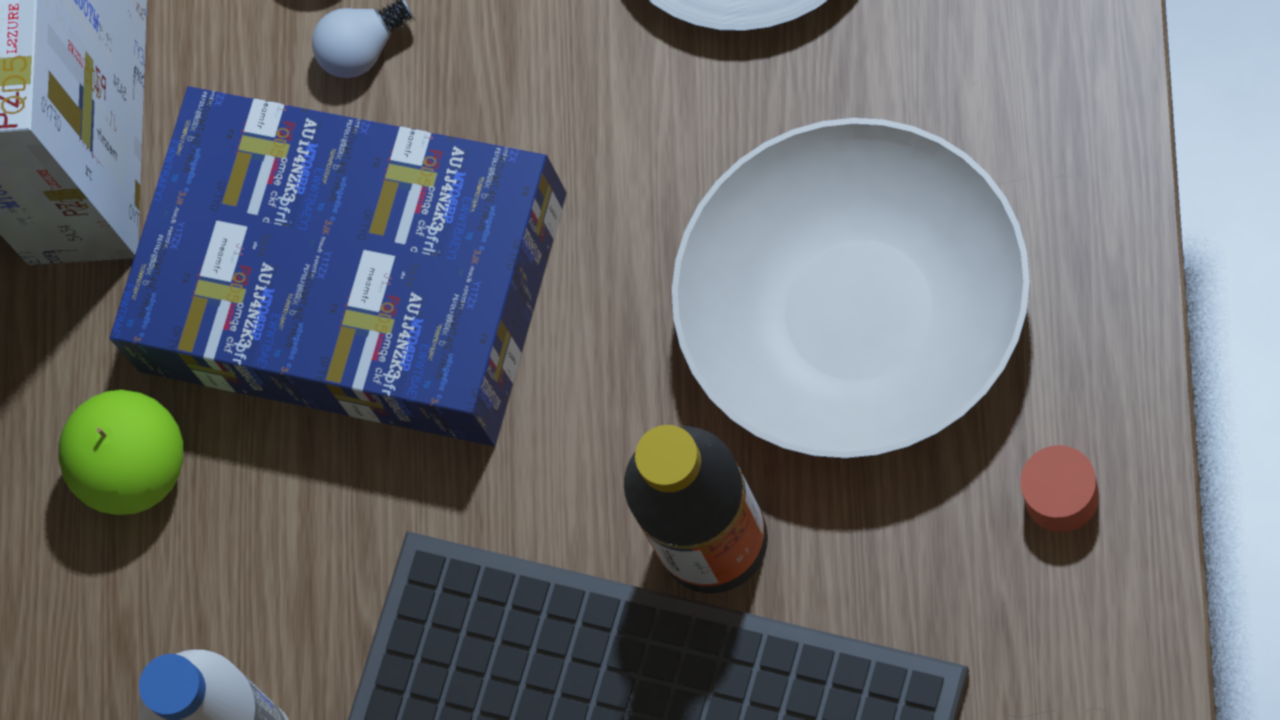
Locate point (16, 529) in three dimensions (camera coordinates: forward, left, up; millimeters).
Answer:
(2201, 330, -90)

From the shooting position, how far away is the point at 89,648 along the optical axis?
217.3 cm

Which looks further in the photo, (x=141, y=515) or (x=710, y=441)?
(x=141, y=515)

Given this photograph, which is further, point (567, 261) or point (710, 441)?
point (567, 261)

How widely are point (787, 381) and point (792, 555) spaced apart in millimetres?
92

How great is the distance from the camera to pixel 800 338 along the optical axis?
215.7cm

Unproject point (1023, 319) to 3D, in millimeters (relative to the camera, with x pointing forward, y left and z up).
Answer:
(2099, -194, 20)

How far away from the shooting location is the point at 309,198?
217.0 centimetres

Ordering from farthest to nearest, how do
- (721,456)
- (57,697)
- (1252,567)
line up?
1. (1252,567)
2. (57,697)
3. (721,456)

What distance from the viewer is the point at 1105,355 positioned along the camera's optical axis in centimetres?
213.1

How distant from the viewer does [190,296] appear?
2163mm

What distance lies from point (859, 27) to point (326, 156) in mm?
292

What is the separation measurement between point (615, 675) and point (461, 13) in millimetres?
388

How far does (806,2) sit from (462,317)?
0.254 meters

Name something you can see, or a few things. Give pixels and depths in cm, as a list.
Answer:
- bulb [356, 37]: 222.0 cm
- box [340, 264]: 215.5 cm

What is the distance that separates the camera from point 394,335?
213.7 cm

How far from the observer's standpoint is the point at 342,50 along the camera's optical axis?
222.0 centimetres

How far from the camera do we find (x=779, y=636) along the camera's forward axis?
209.8cm
